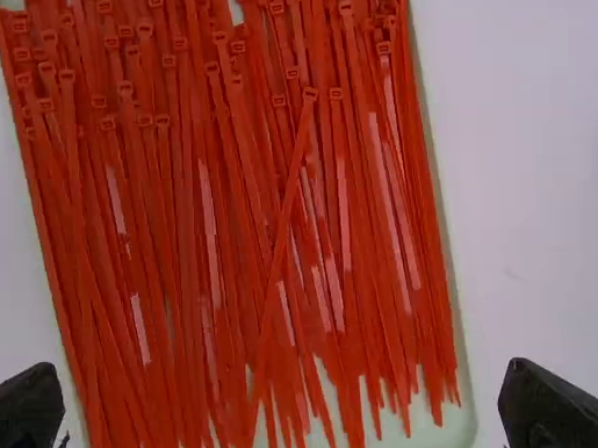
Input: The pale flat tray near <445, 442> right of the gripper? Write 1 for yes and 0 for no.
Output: 1
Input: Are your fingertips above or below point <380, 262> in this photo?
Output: In the photo, the fingertips are below point <380, 262>.
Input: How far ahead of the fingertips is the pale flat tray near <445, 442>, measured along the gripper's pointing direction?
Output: The pale flat tray near <445, 442>: 15.0 centimetres.
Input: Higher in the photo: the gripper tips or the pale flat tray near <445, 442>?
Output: The gripper tips are higher in the photo.
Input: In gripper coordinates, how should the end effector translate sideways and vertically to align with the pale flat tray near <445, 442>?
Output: You'd move 11.8 centimetres to the right and 21.4 centimetres down.
